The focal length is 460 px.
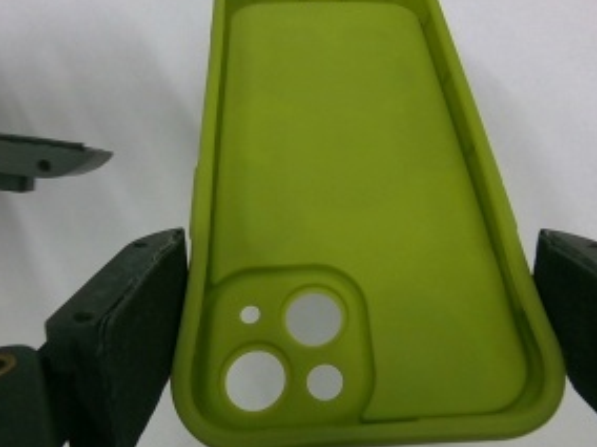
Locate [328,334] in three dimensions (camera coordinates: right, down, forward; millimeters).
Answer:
(6, 21, 84)

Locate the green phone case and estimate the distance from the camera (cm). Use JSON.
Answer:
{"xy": [352, 217], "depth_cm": 9.8}

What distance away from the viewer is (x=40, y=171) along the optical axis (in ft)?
0.403

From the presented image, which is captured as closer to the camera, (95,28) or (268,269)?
(268,269)

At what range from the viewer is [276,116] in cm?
12.1

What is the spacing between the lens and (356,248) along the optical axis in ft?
0.309

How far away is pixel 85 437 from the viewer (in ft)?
0.213

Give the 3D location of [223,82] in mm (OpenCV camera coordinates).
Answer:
(-20, -39, 126)

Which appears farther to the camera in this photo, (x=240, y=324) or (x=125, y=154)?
(x=125, y=154)

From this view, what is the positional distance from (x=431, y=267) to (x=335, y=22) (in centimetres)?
10.7

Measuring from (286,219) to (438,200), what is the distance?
0.111 ft

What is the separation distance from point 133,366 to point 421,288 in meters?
0.053

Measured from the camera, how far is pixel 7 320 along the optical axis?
19.6cm

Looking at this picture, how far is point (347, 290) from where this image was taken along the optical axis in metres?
0.089

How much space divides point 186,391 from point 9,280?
0.164 meters

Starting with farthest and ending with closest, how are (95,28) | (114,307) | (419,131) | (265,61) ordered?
1. (95,28)
2. (265,61)
3. (419,131)
4. (114,307)

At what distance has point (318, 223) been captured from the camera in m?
0.098

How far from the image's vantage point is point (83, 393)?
6.2cm
